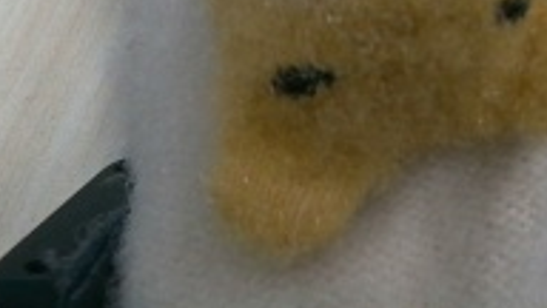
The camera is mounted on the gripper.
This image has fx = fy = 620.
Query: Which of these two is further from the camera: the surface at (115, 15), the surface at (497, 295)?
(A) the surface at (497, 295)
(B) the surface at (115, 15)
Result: (B) the surface at (115, 15)
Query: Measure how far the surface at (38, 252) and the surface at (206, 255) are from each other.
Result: 0.019 m
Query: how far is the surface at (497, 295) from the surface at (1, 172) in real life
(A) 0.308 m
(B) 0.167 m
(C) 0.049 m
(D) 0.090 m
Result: (D) 0.090 m
